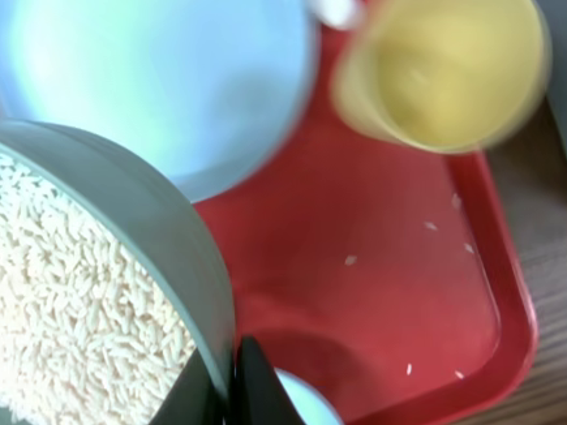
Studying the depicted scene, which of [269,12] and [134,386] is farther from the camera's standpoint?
[269,12]

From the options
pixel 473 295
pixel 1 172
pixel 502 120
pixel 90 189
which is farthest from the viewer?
pixel 473 295

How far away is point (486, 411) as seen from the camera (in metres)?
0.298

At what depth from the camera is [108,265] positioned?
0.111 meters

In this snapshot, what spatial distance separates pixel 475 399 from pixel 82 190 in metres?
0.287

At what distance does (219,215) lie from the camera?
25.9cm

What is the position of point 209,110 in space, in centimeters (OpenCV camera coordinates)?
(-4.4, -6.1, 24.7)

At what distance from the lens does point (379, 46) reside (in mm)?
246

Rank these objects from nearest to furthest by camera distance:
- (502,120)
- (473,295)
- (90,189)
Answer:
1. (90,189)
2. (502,120)
3. (473,295)

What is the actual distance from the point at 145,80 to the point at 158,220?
18.4cm

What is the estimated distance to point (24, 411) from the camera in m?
0.119

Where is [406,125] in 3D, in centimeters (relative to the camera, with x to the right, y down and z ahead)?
(6.7, -4.8, 24.3)

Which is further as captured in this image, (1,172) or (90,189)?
(1,172)

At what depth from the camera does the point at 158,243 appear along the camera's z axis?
0.077 meters

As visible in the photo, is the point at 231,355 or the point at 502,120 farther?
the point at 502,120

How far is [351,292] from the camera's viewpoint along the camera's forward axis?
0.901ft

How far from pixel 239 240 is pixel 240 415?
0.193m

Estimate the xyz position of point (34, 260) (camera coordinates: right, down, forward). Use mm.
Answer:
(-69, 13, 109)

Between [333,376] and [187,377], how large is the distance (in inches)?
8.95

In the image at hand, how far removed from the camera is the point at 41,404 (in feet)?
0.387

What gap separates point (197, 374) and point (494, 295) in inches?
10.25

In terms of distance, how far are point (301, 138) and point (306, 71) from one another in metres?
0.040

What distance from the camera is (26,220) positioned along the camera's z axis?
0.107 meters
